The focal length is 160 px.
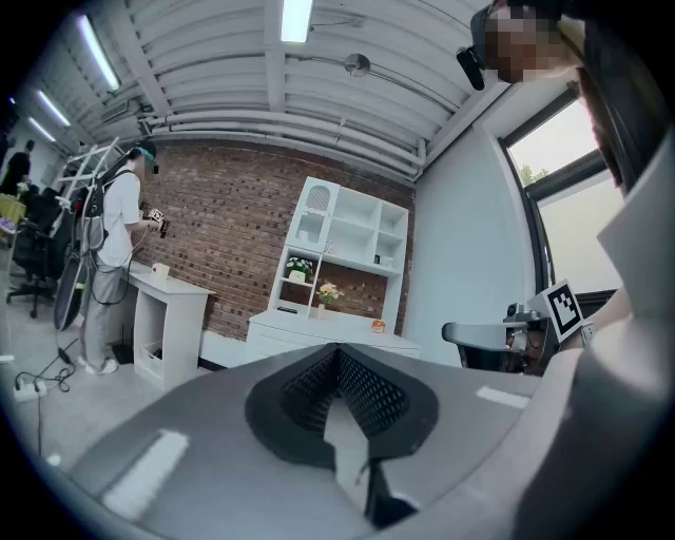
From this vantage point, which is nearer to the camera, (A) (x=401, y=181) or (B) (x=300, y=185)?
(B) (x=300, y=185)

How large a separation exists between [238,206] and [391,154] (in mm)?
1900

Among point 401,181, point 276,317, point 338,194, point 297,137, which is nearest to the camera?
point 276,317

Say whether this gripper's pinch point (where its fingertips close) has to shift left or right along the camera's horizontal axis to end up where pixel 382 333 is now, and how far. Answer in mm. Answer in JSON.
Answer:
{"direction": "right", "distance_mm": 350}

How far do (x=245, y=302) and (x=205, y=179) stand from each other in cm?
150.1

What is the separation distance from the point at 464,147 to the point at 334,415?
2.603m

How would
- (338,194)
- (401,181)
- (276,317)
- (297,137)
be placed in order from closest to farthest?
(276,317)
(338,194)
(297,137)
(401,181)

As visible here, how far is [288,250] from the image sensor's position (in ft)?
3.952

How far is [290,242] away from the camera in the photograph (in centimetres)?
118.2

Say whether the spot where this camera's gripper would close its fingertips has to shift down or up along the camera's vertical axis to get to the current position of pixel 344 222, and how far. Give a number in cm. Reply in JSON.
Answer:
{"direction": "up", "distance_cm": 44.6}

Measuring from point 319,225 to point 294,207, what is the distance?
20.48 inches

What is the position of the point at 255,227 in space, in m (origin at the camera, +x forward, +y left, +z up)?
(1.461, 0.806, 0.401)

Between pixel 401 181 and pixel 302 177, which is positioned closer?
pixel 302 177

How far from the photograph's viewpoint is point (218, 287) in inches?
51.18

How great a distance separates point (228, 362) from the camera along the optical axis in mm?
1179

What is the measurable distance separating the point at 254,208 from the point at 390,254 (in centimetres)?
147.0

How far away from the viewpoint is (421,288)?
157.4 cm

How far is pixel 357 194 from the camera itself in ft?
4.618

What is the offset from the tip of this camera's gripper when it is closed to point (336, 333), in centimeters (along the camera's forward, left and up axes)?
(79.1, 0.8, -34.0)

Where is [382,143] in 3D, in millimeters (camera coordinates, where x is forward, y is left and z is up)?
(1409, -481, 1313)

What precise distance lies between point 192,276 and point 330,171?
1.902m

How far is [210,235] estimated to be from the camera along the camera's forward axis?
4.414 ft

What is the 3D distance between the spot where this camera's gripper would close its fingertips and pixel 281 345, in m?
0.780

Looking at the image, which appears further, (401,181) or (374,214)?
(401,181)

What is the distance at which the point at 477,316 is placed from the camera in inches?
35.08

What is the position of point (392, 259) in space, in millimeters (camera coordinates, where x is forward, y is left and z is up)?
(1467, -532, 72)

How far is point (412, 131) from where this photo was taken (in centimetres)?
149.1
